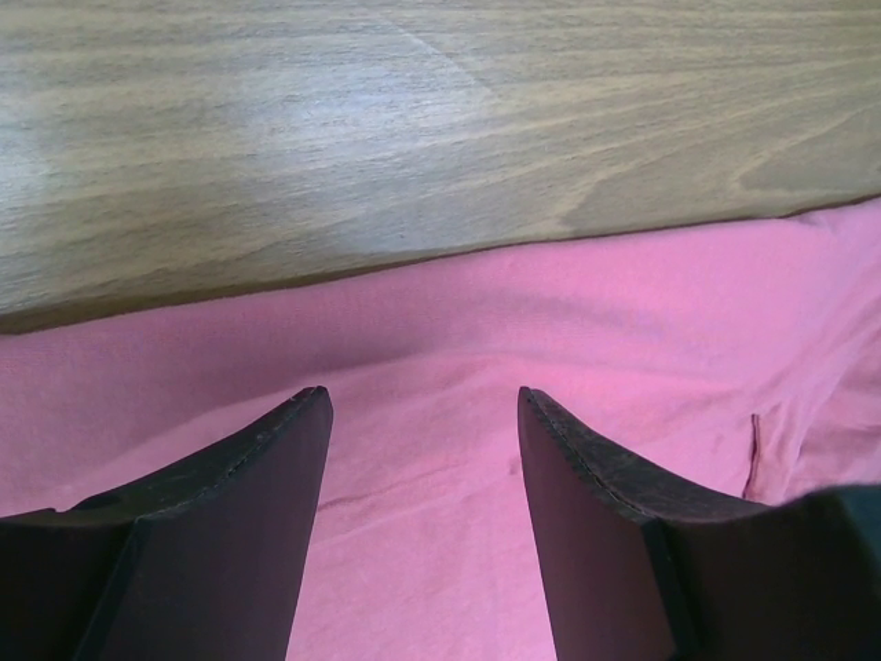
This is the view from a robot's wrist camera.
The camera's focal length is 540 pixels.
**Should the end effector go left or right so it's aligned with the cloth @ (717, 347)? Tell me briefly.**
The cloth @ (717, 347) is positioned to the gripper's right.

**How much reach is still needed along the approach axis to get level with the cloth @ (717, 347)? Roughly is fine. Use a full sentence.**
Moving straight along its axis, the tool tip reaches the level of the cloth @ (717, 347) after 8 cm.

